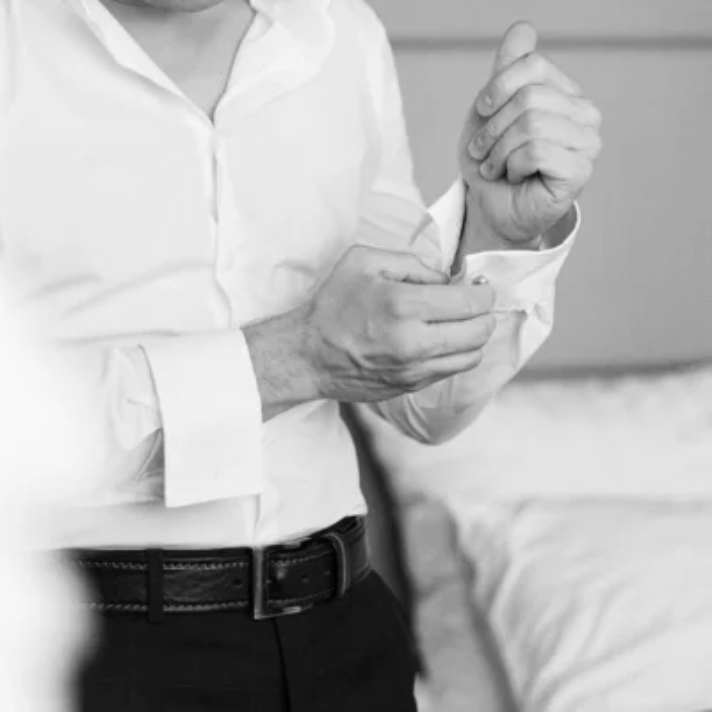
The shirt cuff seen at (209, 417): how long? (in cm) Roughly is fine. 11 centimetres
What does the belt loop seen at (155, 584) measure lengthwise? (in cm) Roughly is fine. 5 centimetres
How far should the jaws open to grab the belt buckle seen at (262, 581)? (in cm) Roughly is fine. 4 centimetres
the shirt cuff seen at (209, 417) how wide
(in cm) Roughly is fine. 7 centimetres
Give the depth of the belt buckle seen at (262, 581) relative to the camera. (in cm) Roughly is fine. 137 centimetres
